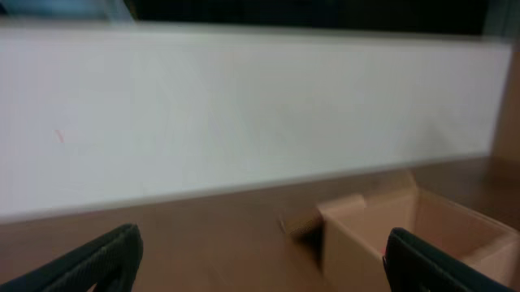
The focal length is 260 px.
Should the TCP slide left or right to align with the box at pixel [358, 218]?
Right, I think.
how much further does the gripper need to advance to be level with the box
Report lengths in millimeters.
238 mm in the pointing direction.
